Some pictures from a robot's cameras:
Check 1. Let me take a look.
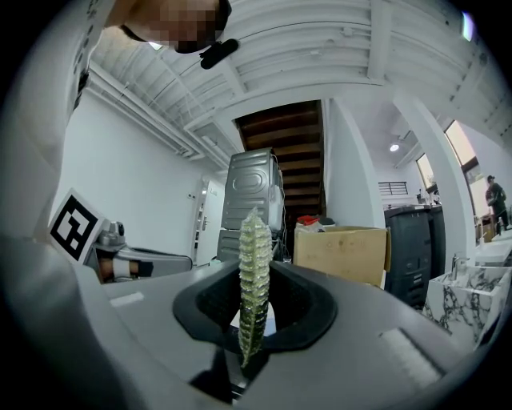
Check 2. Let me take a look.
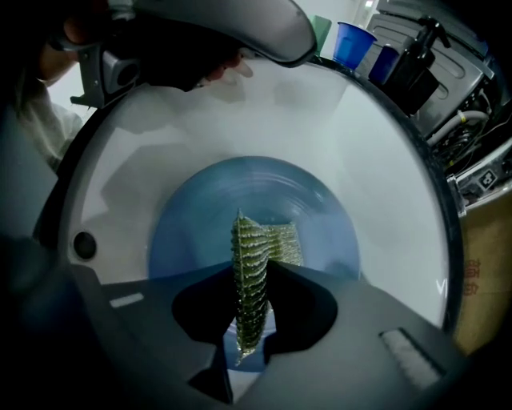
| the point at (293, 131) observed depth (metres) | 0.17 |
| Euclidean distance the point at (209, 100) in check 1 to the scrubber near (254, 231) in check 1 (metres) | 2.10 |
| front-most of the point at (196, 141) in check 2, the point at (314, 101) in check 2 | point at (196, 141) in check 2 |
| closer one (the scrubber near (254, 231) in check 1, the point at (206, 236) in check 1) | scrubber near (254, 231) in check 1 |
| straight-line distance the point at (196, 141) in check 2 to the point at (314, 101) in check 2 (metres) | 0.19 |
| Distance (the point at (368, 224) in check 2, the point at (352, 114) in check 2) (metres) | 0.16 |
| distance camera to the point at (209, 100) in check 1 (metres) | 1.37 |
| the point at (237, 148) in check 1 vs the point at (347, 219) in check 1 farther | point at (237, 148) in check 1 |
